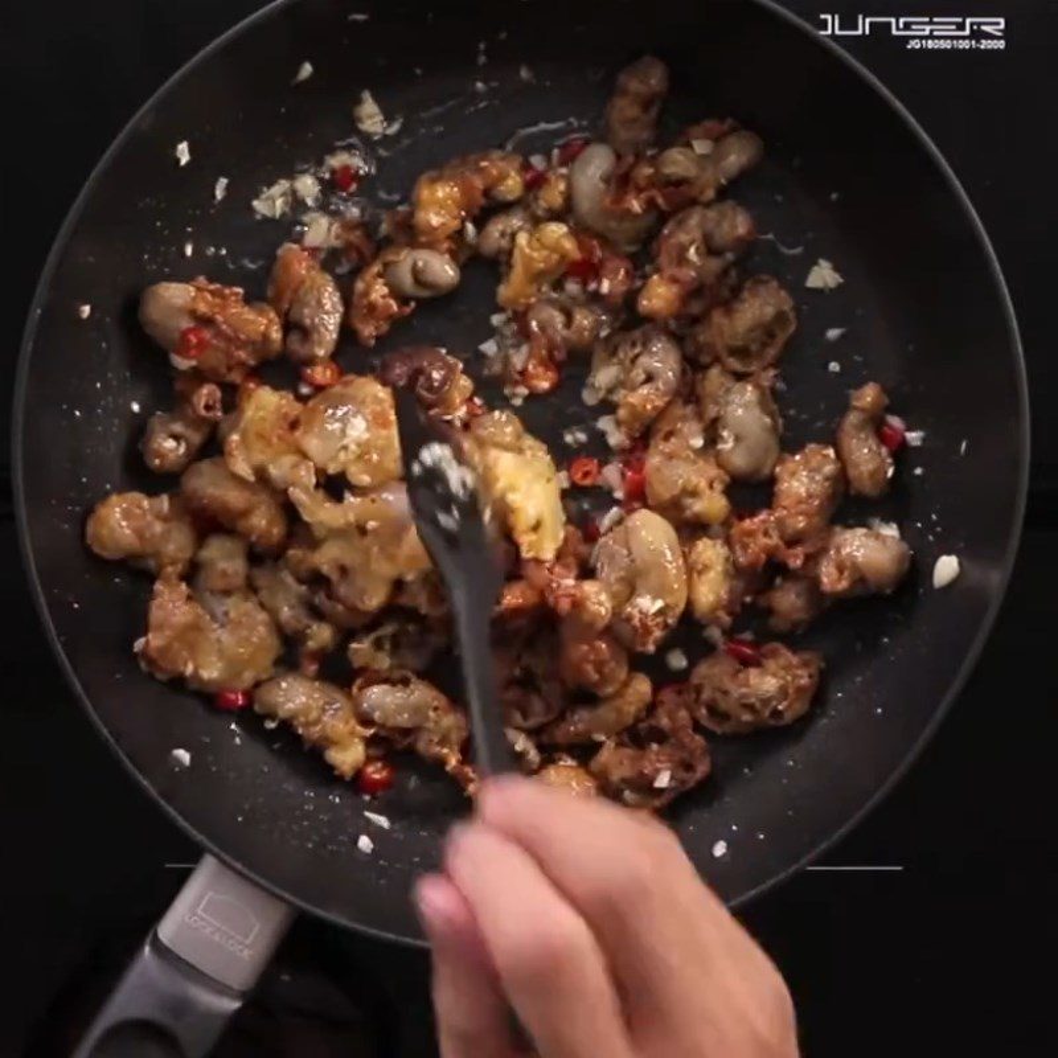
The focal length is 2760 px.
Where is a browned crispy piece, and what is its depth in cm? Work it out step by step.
Location: (208, 638)
Edges: (147, 622), (278, 656)
Span in the image = √((278 - 147)² + (656 - 622)²) = 135 px
Real span ≈ 3.8 cm
Distance = focal length · real span / span in the image = 2760 · 3.8 / 135 = 77.7 cm
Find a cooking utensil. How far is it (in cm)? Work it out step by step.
Location: (458, 574)
Edges: (410, 392), (503, 770)
Span in the image = √((503 - 410)² + (770 - 392)²) = 389 px
Real span ≈ 10.3 cm
Distance = focal length · real span / span in the image = 2760 · 10.3 / 389 = 73.1 cm
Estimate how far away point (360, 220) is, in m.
0.80
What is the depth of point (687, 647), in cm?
80.0
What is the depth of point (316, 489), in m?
0.78
